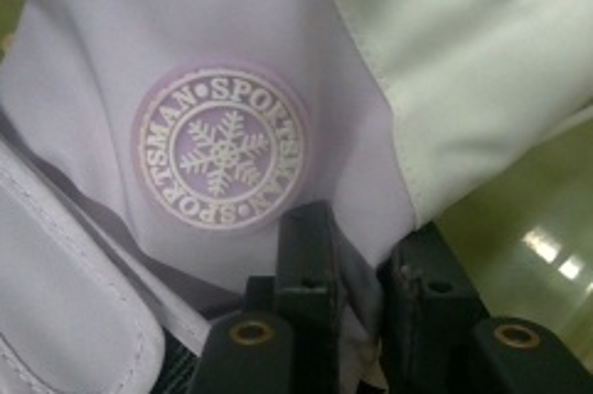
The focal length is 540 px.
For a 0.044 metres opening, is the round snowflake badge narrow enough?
yes
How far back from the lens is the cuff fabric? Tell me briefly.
0.096 metres, roughly.
